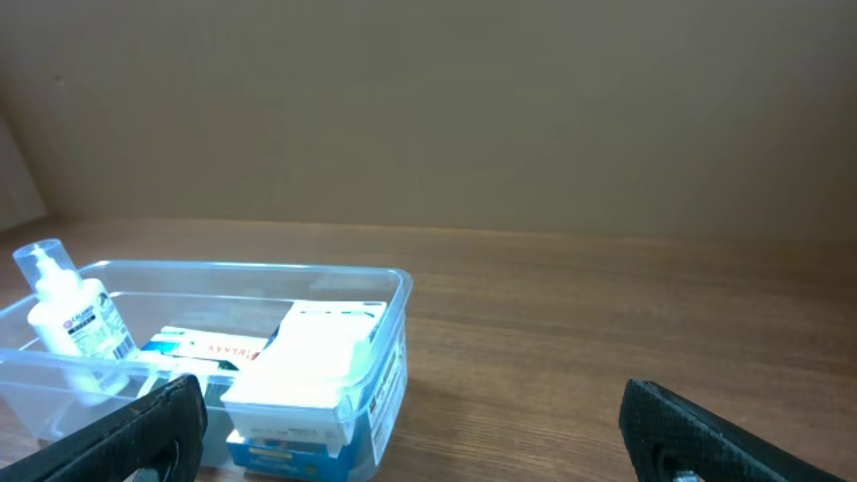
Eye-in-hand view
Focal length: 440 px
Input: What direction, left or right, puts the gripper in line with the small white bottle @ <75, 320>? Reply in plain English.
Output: Left for the small white bottle @ <75, 320>.
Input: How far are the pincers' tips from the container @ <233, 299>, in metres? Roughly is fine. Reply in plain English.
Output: I estimate 0.35 metres.
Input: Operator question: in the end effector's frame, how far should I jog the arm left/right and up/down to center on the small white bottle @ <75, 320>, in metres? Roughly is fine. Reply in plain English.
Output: You'd move 0.27 metres left and 0.13 metres down.
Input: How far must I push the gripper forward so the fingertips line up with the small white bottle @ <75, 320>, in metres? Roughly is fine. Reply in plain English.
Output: Looks like 0.21 metres.
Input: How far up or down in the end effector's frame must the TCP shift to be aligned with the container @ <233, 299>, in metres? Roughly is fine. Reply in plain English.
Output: Move the gripper 0.14 metres down.
